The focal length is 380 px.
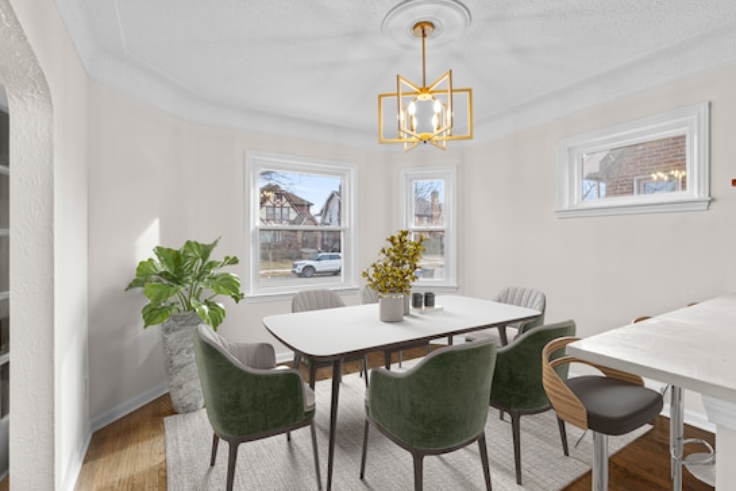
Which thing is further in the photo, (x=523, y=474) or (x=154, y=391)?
(x=154, y=391)

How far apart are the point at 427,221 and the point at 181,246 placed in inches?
111

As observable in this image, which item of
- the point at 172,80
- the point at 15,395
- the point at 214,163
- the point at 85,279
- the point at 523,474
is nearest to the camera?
the point at 15,395

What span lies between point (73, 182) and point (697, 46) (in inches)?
164

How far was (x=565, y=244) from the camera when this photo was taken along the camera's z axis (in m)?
3.53

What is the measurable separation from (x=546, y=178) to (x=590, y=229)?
68cm

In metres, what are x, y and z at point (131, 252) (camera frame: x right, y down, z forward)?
(-1.86, 0.06, 2.99)

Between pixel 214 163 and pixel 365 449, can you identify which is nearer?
pixel 365 449

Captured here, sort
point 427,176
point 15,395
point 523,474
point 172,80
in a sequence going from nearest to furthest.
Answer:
point 15,395 < point 523,474 < point 172,80 < point 427,176

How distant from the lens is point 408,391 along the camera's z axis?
1683mm

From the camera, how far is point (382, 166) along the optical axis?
190 inches

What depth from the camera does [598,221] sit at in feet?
10.7

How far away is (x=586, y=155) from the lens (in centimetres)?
348

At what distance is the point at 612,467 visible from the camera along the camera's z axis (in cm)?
222

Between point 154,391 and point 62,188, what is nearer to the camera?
point 62,188

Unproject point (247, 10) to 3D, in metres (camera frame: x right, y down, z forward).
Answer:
(-0.70, -1.37, 2.21)

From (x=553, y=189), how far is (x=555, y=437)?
2.21m

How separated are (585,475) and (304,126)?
3.88 meters

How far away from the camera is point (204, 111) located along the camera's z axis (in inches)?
144

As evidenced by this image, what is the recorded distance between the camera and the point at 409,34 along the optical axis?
2.40 meters

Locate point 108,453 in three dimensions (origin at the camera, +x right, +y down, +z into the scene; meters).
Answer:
(-1.64, 1.32, 2.41)

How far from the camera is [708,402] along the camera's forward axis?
32.0 inches

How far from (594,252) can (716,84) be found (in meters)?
1.44
